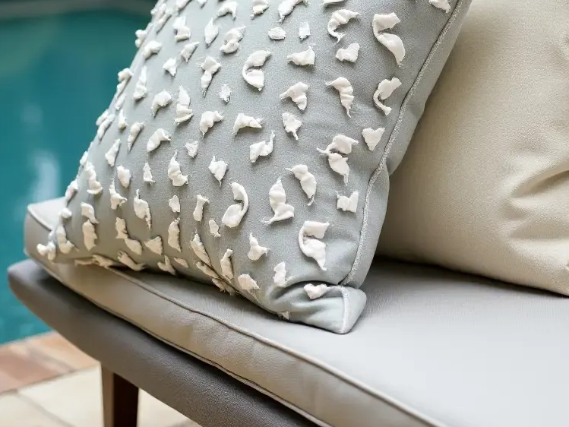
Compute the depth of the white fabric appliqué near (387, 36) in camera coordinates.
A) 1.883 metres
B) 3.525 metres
A
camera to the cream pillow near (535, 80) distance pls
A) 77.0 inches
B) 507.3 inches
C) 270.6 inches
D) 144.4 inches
A
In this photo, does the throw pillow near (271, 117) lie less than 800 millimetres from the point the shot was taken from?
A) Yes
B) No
B
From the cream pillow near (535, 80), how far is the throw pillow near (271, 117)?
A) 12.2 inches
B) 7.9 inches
A
